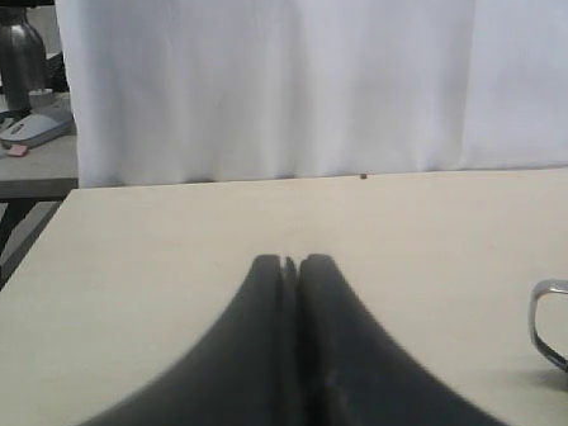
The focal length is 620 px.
the point at (492, 364) depth (from camera) = 42 cm
range to the point at (122, 354) = 44 cm
range to the point at (516, 19) = 60 cm
the point at (505, 415) z distance from camera = 38 cm
depth difference (the point at (538, 22) farther than the point at (156, 398)) = 53 cm
real distance the point at (156, 398) to the point at (505, 415) = 36 cm
distance camera to the point at (502, 350) = 43 cm
the point at (516, 19) distance from the point at (502, 350) = 34 cm
